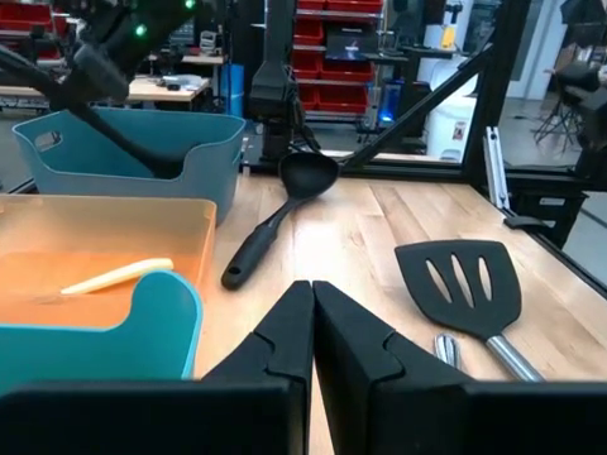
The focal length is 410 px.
The depth of pixel (161,327) is 23 cm.
Measured in 3D, the distance from pixel (555,316) to pixel (263,273) is 30 cm.
Along the camera's viewing axis, pixel (0,78) is 190 cm out.
Relative to the camera, pixel (37,292) sits at a depth of 39 cm.
The estimated depth of pixel (555,316) from the camera is 42 cm.
